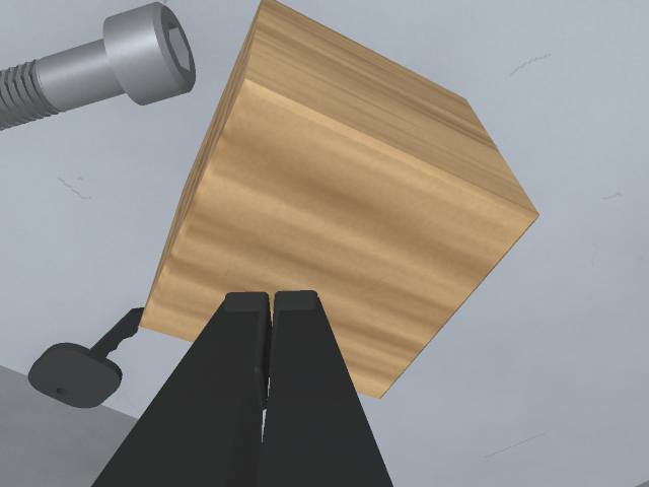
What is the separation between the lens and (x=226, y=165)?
0.275ft

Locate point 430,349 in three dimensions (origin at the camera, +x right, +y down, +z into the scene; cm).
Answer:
(3.6, 3.6, 18.8)

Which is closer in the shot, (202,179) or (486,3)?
(202,179)

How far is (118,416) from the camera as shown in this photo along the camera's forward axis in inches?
8.05

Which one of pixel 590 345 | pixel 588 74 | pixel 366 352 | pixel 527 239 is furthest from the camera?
pixel 590 345

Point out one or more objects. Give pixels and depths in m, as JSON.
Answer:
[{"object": "bolt", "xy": [103, 68], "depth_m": 0.113}, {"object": "key", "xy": [83, 367], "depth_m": 0.182}, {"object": "cube", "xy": [338, 198], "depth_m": 0.088}]

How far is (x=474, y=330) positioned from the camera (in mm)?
183

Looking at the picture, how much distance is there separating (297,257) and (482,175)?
0.035 metres

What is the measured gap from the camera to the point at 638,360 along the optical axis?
19.5 centimetres

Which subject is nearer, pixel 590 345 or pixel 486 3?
pixel 486 3

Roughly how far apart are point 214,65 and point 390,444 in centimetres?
16.1

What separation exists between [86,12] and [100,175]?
0.133 feet

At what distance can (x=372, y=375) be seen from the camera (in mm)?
114

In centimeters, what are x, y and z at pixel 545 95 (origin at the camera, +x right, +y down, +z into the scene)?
(5.4, -3.6, 13.5)

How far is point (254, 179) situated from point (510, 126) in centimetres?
8.2

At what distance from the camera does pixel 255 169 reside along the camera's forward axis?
3.33 inches

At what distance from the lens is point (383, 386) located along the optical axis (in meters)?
0.116

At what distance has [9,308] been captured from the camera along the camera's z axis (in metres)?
0.170
